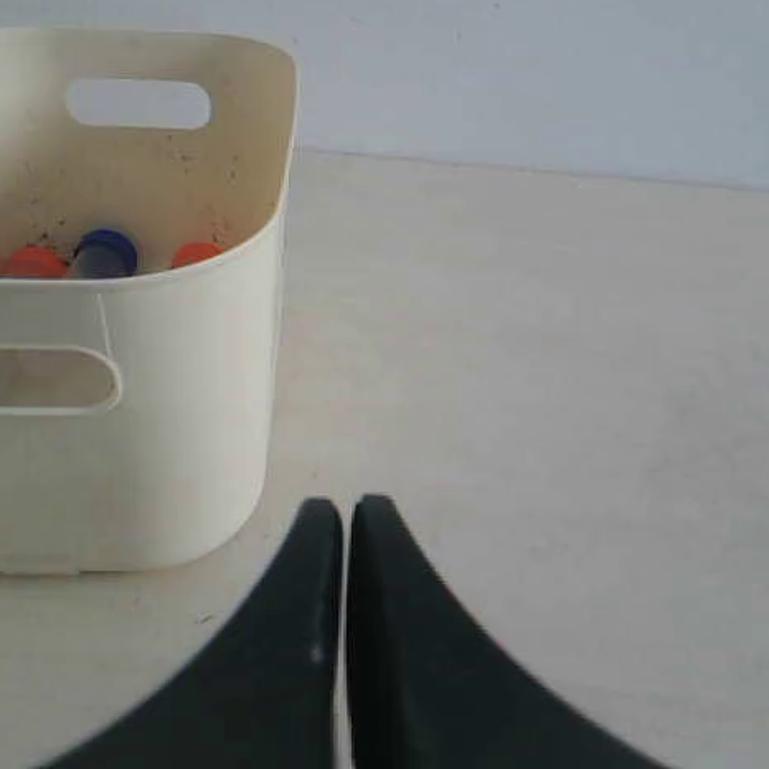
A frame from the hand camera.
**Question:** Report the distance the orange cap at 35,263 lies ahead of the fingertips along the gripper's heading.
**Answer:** 34.6 centimeters

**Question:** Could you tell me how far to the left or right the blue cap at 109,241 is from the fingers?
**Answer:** left 13.7 centimeters

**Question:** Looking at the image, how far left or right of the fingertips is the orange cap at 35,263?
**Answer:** left 17.5 centimeters

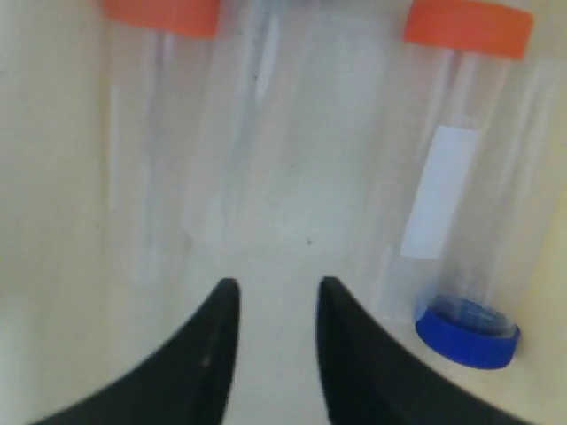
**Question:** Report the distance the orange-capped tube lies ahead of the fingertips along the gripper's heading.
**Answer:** 4.5 centimeters

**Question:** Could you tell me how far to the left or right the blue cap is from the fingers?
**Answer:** right 6.6 centimeters

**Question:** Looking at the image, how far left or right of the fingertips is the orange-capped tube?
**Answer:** right 5.7 centimeters

